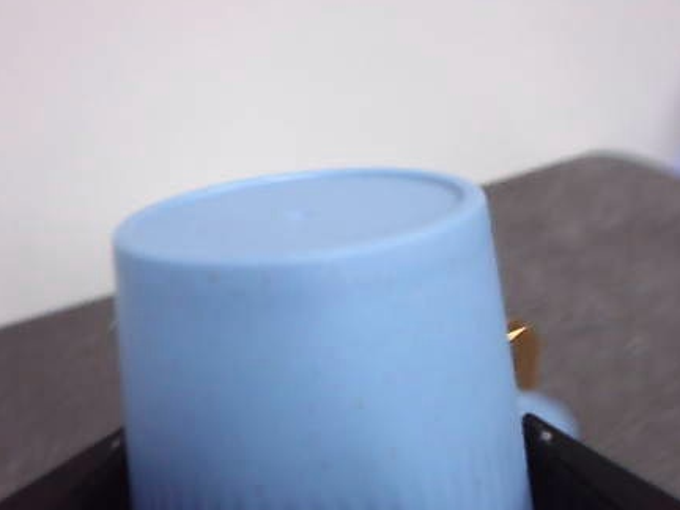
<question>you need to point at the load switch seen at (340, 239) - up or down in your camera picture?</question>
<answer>can't see any load switch</answer>
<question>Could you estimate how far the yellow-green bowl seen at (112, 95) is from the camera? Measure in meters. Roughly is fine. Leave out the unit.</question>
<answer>no yellow-green bowl visible</answer>
